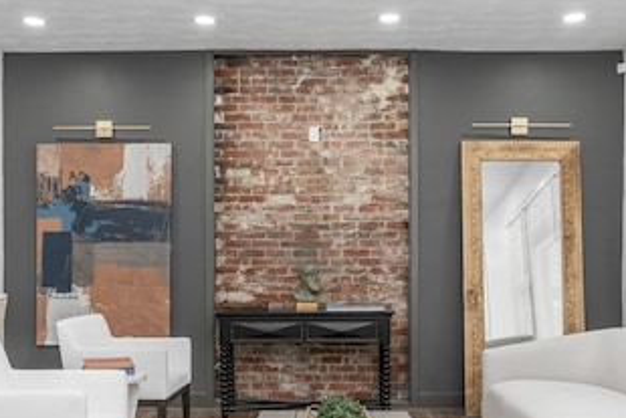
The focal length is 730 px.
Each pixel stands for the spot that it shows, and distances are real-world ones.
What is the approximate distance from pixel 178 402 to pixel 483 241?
262cm

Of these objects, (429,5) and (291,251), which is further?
(291,251)

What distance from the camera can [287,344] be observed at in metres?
5.54

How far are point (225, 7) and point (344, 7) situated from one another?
29.7 inches

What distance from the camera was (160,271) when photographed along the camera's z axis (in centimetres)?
551

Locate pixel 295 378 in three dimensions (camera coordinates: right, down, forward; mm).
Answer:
(-133, 1317, 5532)

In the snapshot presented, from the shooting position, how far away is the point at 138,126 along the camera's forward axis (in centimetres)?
569

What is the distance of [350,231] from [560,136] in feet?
5.81

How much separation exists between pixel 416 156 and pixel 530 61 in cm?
113

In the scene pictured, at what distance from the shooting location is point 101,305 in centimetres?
549

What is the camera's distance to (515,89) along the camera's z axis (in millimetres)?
5744

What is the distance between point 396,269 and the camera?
18.4 feet

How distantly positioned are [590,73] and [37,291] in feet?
15.0

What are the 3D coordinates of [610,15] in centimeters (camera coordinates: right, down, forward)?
(197, -126, 501)

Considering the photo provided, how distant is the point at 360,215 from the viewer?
5.67 metres

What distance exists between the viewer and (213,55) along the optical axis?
5738mm

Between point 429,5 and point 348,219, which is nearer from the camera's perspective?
point 429,5

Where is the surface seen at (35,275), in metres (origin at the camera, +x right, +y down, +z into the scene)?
(-2.14, 0.52, 5.58)

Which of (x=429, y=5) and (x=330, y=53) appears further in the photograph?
(x=330, y=53)

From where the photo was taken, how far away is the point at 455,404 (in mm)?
5476

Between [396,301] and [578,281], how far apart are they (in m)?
1.37
